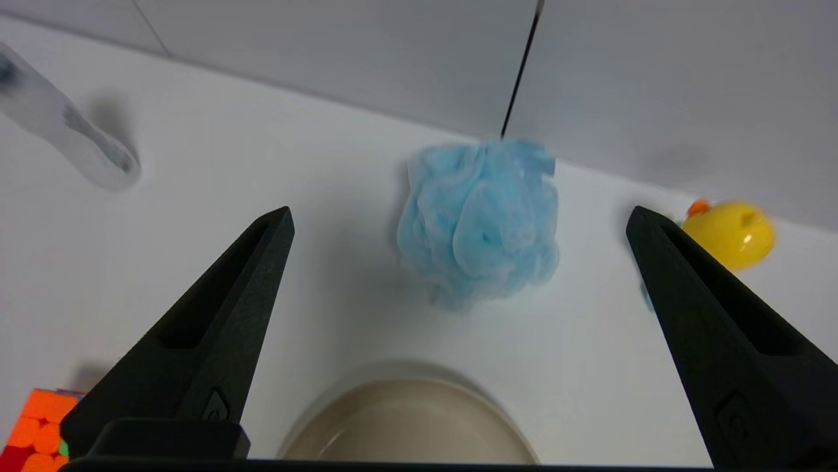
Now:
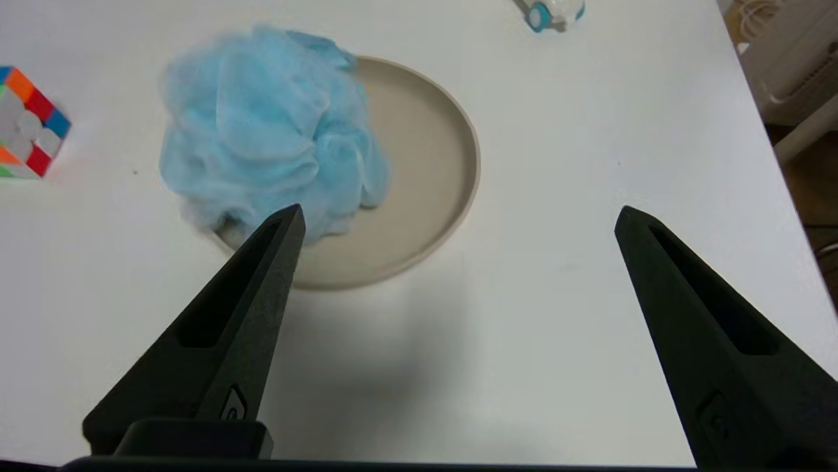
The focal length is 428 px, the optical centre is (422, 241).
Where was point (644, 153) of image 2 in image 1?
out of view
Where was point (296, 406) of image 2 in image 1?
out of view
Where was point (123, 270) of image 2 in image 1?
out of view
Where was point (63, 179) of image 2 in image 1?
out of view
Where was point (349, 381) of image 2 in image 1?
out of view
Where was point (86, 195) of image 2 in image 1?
out of view
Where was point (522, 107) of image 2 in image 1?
[615, 433]
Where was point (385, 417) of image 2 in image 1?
out of view
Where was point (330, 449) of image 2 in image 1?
out of view
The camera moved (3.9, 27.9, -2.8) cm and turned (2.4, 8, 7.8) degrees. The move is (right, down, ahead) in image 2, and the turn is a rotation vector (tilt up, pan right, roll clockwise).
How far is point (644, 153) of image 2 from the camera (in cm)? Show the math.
In image 1: out of view, so can't triangulate
Depth ≈ 38.2 cm
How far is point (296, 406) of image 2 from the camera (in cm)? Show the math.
In image 1: out of view, so can't triangulate
Depth ≈ 25.7 cm
